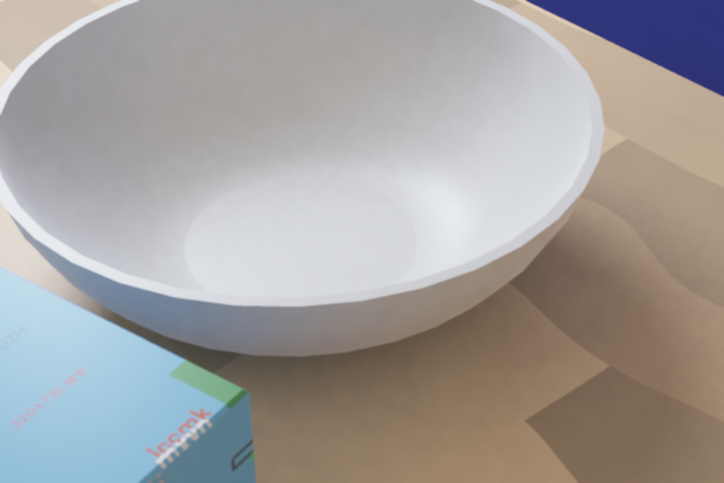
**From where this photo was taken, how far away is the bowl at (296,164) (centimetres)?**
43.4

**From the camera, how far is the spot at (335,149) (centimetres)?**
43.7

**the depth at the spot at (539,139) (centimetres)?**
40.3

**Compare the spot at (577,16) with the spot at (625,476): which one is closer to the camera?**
spot at (625,476)

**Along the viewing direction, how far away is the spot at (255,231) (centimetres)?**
41.0

